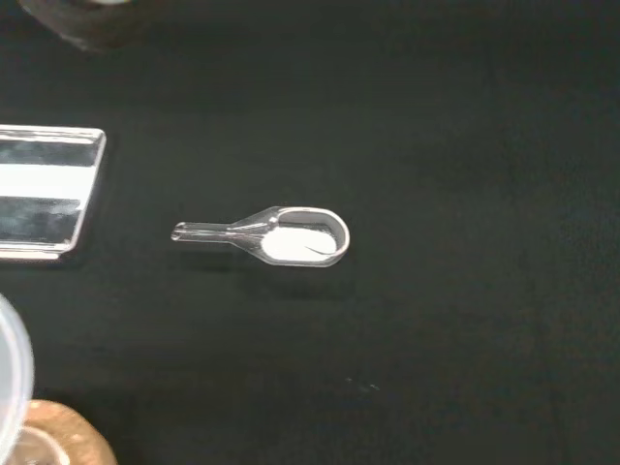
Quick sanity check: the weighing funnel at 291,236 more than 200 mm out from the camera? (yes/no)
Yes.
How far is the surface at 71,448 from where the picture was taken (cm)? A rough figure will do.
I'd say 27 cm.
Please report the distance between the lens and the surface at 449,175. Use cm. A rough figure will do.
Its depth is about 40 cm.
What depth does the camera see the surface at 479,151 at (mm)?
Roughly 414 mm from the viewpoint.
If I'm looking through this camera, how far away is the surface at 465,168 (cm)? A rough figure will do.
The camera is 41 cm from the surface at 465,168.
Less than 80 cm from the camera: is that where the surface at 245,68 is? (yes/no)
Yes.
